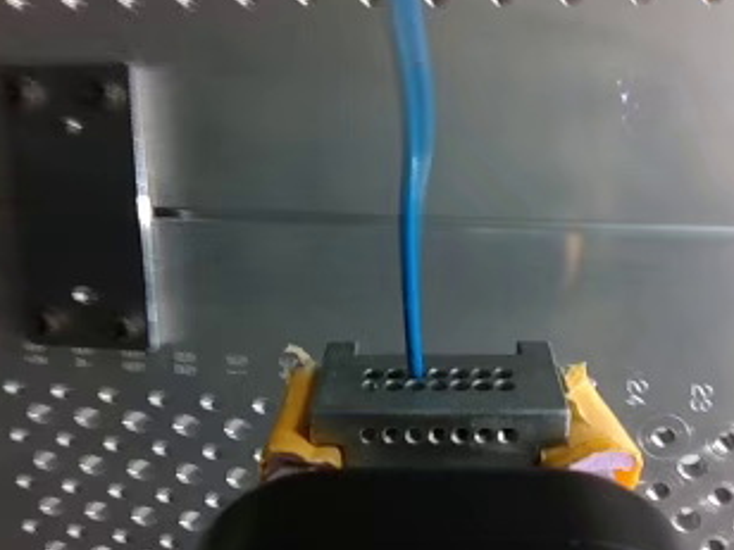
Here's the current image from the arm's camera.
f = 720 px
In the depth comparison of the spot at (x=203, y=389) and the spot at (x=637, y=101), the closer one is the spot at (x=637, y=101).
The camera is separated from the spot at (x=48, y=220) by 26.4 cm.
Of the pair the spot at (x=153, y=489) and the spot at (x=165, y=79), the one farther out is the spot at (x=153, y=489).
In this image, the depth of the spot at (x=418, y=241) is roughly 23.4 cm.
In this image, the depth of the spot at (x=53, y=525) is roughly 29.8 cm.
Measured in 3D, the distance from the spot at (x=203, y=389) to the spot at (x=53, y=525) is 9.3 cm.
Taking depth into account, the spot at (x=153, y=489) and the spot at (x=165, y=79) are 15.3 cm apart.
